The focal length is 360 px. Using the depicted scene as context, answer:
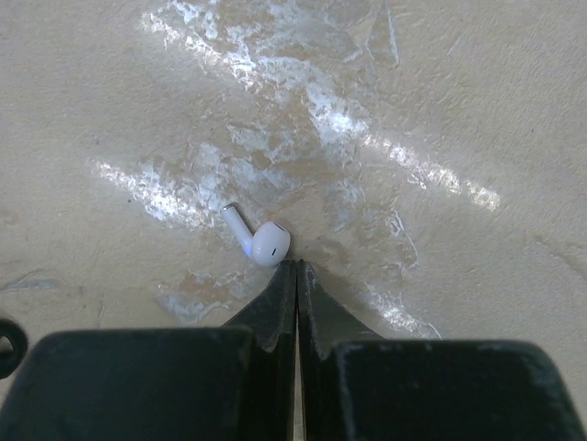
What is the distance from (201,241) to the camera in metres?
0.153

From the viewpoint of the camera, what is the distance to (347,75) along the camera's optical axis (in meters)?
0.139

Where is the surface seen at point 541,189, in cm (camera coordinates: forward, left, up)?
(14.0, -9.8, 1.2)

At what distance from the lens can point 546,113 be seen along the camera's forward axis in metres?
0.135

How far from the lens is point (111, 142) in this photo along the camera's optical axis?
5.89 inches

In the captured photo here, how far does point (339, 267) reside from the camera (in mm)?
151

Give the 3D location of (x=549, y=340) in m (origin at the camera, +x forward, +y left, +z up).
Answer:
(0.149, -0.109, -0.051)

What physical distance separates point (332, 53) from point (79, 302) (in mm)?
151

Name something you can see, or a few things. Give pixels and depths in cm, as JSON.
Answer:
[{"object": "loose white earbud", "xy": [261, 240], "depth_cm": 14.5}]

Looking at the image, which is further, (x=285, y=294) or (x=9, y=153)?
(x=9, y=153)

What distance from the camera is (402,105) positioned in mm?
139

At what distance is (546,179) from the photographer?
13.9cm

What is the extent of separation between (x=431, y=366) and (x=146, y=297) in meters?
0.151

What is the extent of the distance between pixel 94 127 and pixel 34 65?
33 millimetres

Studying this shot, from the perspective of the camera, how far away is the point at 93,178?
0.501 feet

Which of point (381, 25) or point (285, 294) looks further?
point (381, 25)

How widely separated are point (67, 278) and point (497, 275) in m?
0.185
